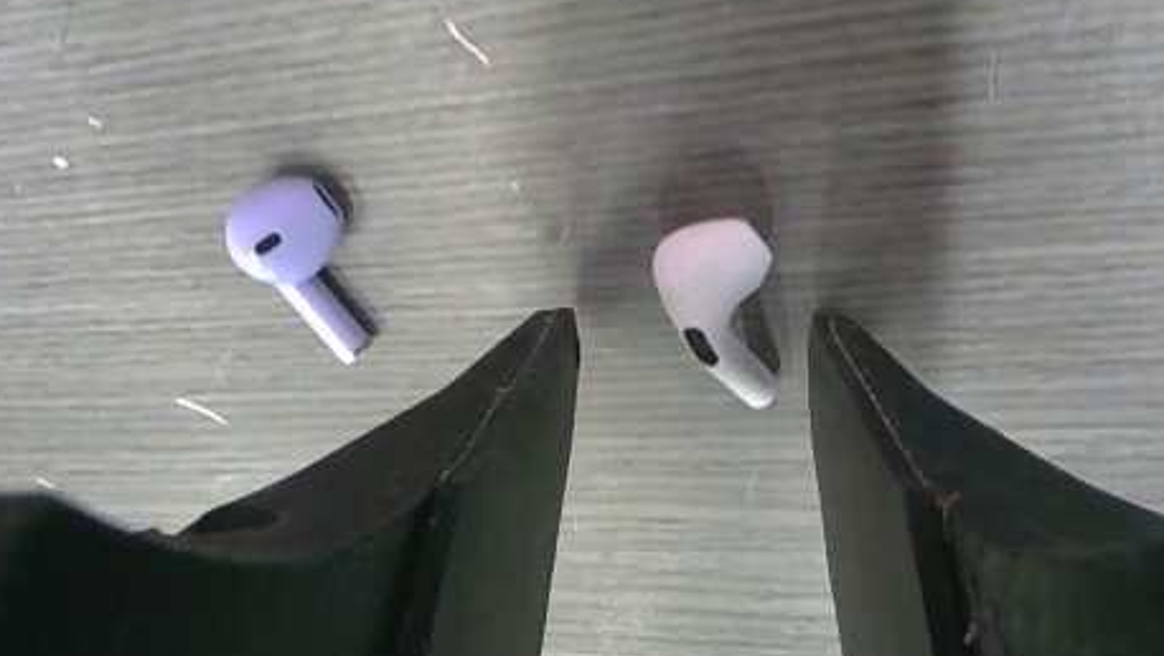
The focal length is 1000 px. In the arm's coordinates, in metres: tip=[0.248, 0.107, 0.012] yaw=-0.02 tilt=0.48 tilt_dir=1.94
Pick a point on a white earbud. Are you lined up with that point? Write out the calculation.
White earbud: pixel (710, 263)
Going straight down, the gripper lands at: (690, 337)
Gap right in the picture ≈ 0.004 m
Gap up in the picture ≈ 0.016 m
Picture right, in the arm's axes = (cos(yaw), sin(yaw)) = (cos(-0.02), sin(-0.02)) = (1.000, -0.020)
Picture up, in the arm's axes = (-sin(yaw), cos(yaw)) = (0.020, 1.000)
Move = gap right × picture right + gap up × picture up = 0.004 × (1.000, -0.020) + 0.016 × (0.020, 1.000) = (0.004, 0.016) m
New position = tip + move = (0.248, 0.107) + (0.004, 0.016) = (0.252, 0.123) m
Distance to move = √(0.004² + 0.016²) = 0.016 m
Lined up (within 0.02 m)? 0.016 < 0.02, so yes
